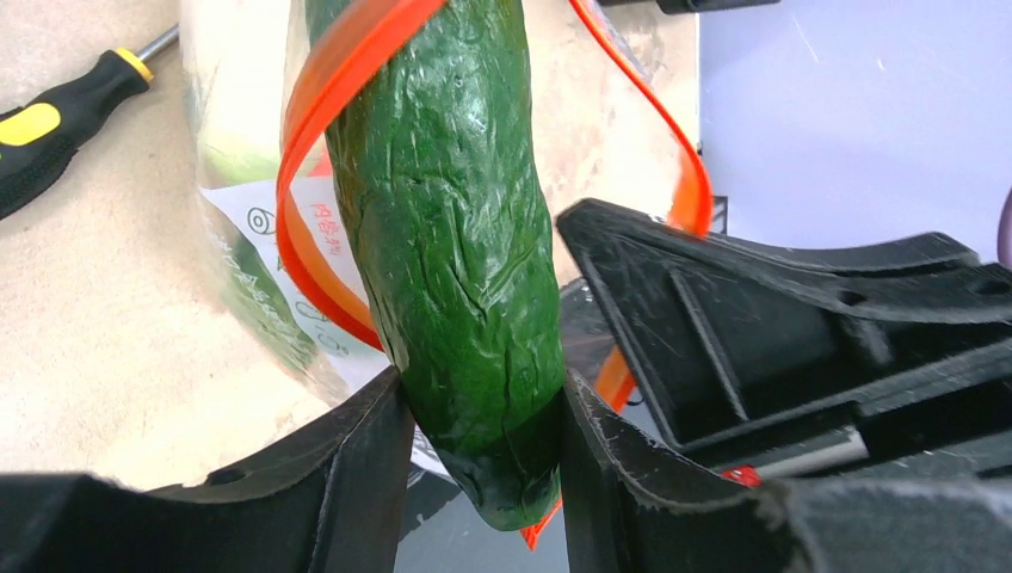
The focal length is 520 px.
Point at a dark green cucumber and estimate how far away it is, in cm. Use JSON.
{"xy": [440, 199], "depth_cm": 10.0}
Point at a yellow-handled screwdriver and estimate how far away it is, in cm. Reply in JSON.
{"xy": [47, 128], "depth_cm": 21.2}
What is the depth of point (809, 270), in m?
0.151
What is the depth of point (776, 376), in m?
0.155
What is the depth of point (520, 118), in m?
0.105
